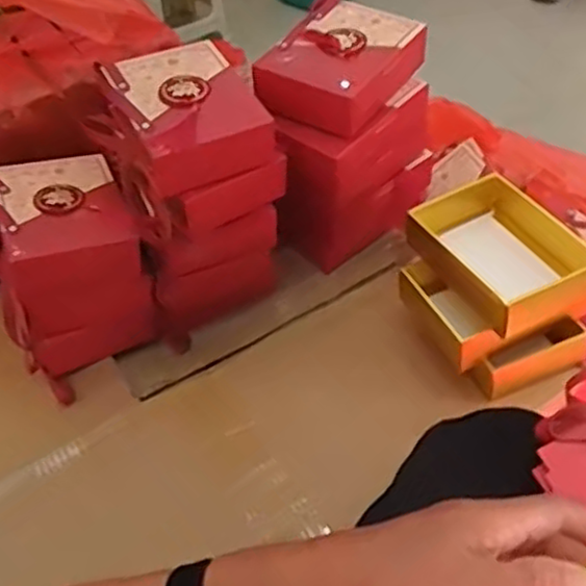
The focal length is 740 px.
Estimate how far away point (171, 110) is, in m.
0.751
